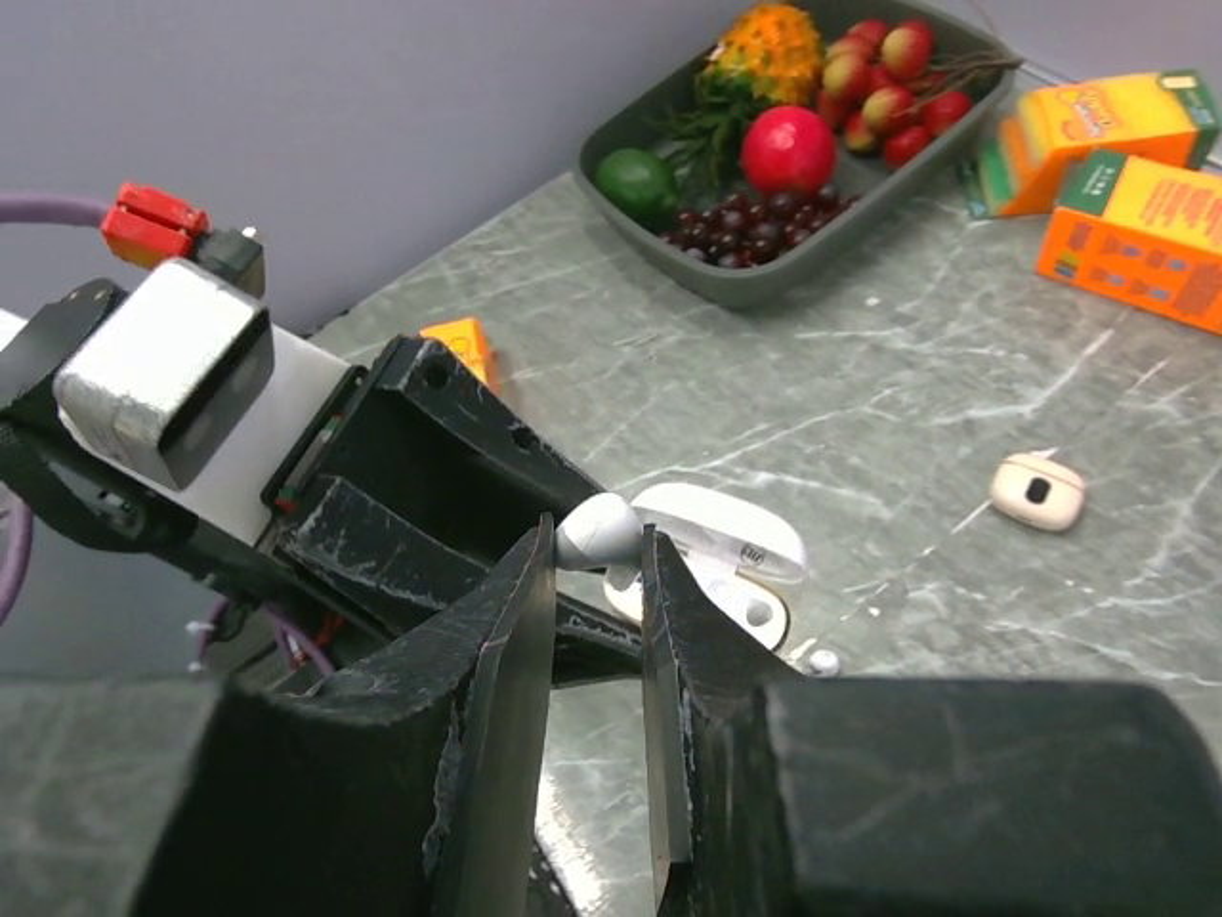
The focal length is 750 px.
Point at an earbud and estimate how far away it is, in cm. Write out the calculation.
Pixel: (600, 533)
Opposite edges: (556, 532), (642, 532)
Size in pixels = 642 - 556 = 86 px
Actual size: about 1.7 cm
Distance = focal length * actual size / size in pixels = 750 * 1.7 / 86 = 14.8 cm
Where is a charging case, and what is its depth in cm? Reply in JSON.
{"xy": [736, 545], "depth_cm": 20.9}
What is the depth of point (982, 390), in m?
0.547
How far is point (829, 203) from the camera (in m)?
0.616
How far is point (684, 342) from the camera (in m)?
0.622
